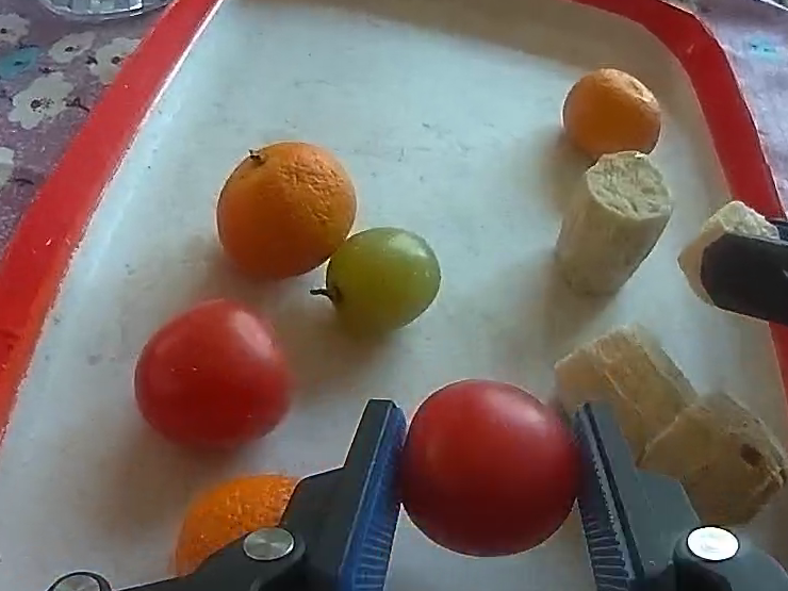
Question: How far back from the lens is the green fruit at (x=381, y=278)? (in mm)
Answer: 154mm

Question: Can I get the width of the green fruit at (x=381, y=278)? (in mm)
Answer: 28mm

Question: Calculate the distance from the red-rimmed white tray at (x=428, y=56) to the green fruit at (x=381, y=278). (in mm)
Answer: 122mm

